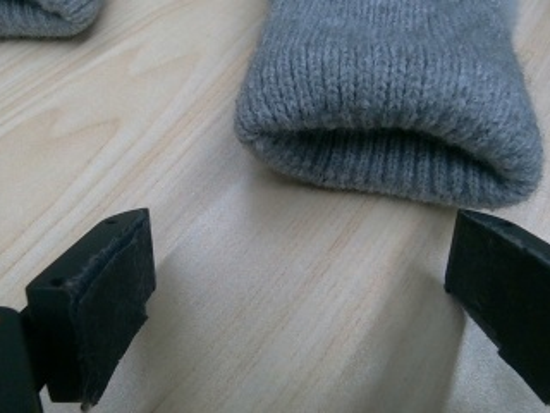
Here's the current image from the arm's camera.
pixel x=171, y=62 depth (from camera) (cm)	15
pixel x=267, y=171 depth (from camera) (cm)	12
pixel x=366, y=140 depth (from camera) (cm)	11
